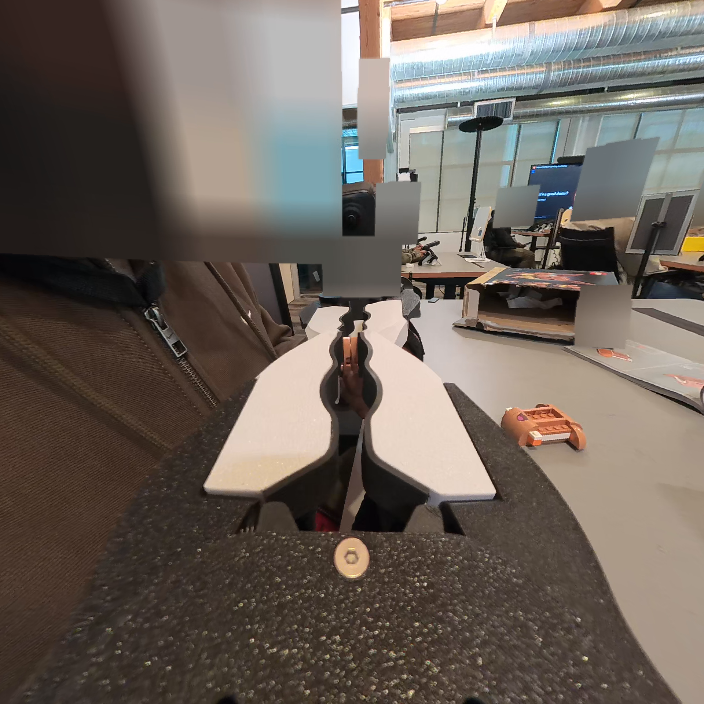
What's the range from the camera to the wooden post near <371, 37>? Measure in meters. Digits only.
2.38

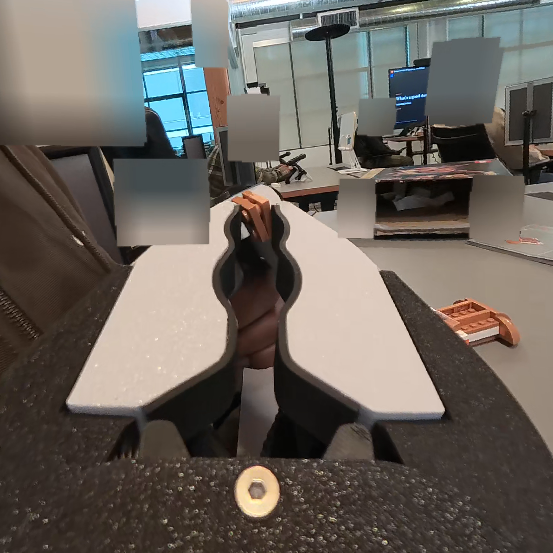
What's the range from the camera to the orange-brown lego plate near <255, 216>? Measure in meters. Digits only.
0.14

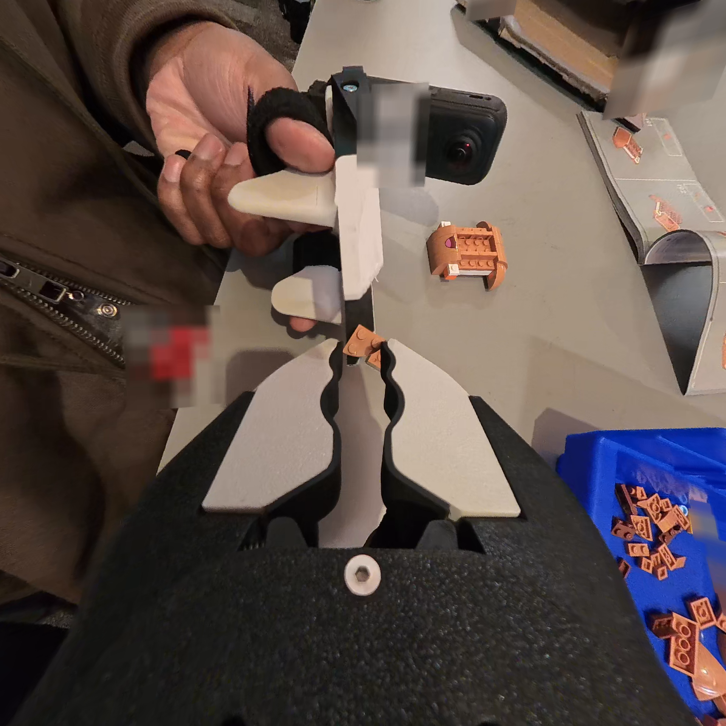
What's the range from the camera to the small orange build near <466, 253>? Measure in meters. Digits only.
0.24

